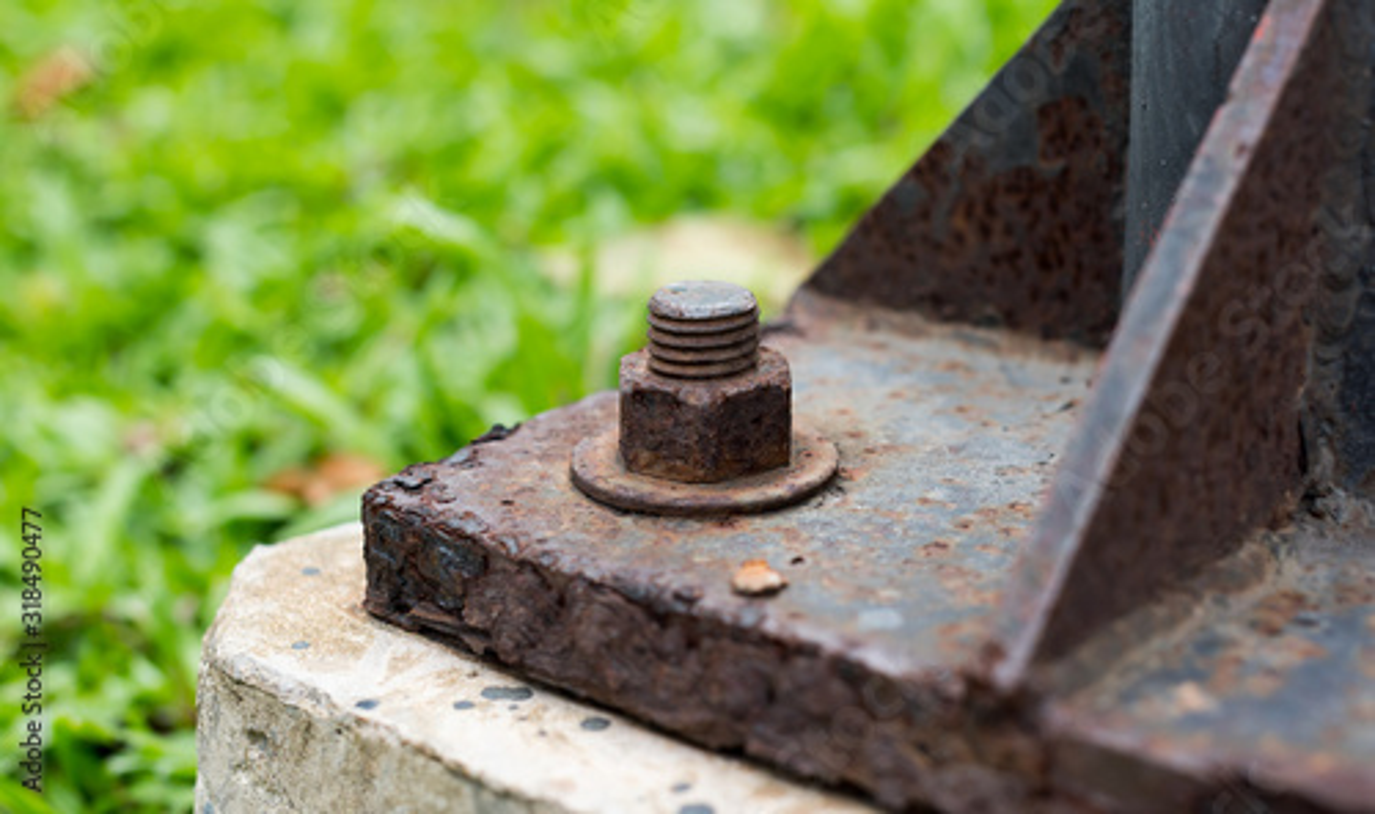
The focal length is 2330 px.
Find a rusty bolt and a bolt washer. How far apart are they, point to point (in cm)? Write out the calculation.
Rusty bolt: pixel (705, 389), depth ≈ 44.8 cm
Bolt washer: pixel (705, 496), depth ≈ 44.4 cm
Gap across the image ≈ 2.0 cm
Depth gap = 44.8 − 44.4 = 0.4 cm
Straight-line distance = √(gap across the image² + depth gap²) = √(2.0² + 0.4²) = 2.0 cm
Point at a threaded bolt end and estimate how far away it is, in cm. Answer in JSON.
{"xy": [702, 331], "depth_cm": 44.7}
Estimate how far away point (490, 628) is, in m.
0.43
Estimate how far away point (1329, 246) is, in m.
0.42
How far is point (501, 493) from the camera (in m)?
0.45
